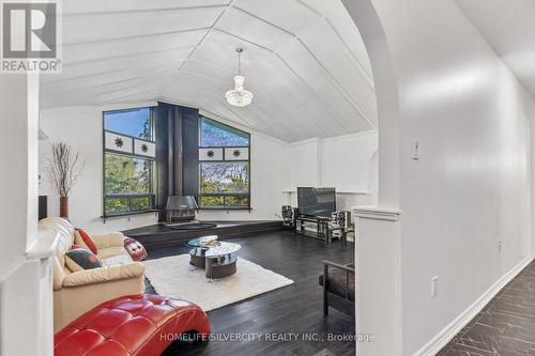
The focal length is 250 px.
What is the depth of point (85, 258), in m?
2.58
